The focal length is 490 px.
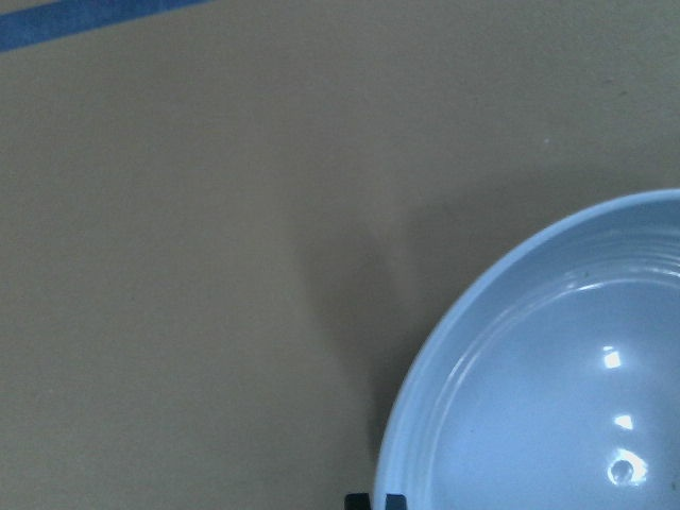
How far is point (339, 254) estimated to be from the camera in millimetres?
169

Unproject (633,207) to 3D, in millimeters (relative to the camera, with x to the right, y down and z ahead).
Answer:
(92, -16, 155)

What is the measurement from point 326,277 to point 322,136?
48 mm

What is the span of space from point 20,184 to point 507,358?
0.170 meters

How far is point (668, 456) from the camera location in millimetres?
171

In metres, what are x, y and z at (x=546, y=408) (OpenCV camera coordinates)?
(0.072, 0.053, 0.173)

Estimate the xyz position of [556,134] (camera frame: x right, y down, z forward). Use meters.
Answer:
(0.077, -0.044, 0.176)

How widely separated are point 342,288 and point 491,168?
0.067 meters

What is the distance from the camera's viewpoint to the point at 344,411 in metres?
0.175

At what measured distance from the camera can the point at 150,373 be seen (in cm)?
16.5

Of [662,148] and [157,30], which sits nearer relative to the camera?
[157,30]

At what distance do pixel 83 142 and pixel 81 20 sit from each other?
3.8cm

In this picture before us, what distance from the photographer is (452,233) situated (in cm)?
17.4

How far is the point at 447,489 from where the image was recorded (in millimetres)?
166

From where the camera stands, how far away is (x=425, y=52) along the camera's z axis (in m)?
0.167

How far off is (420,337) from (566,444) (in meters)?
0.063

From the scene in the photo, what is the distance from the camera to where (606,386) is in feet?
0.571

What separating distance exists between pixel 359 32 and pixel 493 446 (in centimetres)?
14.8

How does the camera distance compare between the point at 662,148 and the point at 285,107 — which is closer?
the point at 285,107

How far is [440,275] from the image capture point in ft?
0.575

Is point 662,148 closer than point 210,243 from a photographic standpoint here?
No
